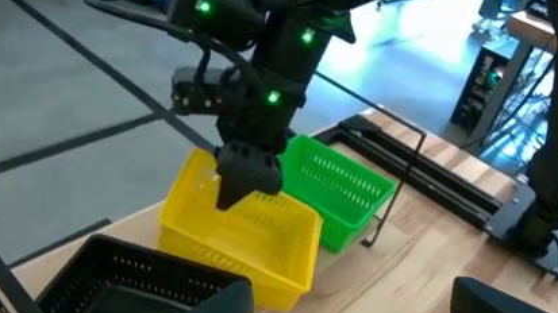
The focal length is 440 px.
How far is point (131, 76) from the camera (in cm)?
254.2
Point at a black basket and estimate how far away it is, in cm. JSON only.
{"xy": [123, 288], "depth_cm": 43.4}
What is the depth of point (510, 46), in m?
2.67
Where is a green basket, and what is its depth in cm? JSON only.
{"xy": [330, 182], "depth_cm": 59.7}
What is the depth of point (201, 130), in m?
2.29
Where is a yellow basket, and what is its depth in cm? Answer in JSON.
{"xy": [256, 240], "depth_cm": 51.4}
